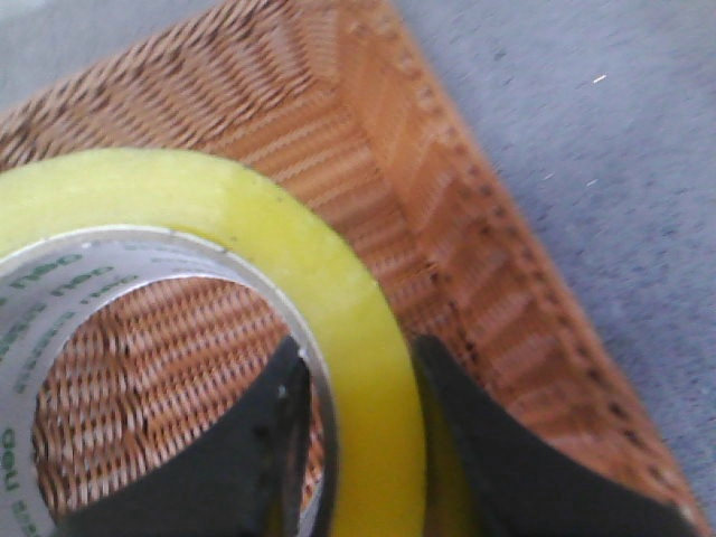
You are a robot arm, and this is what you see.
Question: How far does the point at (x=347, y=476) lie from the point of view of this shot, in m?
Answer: About 0.091 m.

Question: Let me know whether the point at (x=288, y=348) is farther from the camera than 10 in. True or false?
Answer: False.

